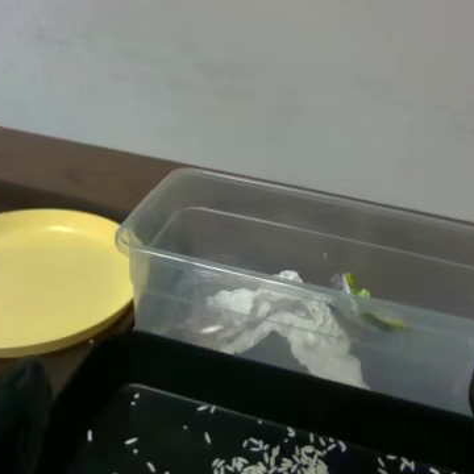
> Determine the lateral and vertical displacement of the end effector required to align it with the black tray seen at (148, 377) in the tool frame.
6.9 cm to the left; 13.0 cm down
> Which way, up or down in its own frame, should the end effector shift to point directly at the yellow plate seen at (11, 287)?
down
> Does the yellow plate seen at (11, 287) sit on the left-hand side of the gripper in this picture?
yes
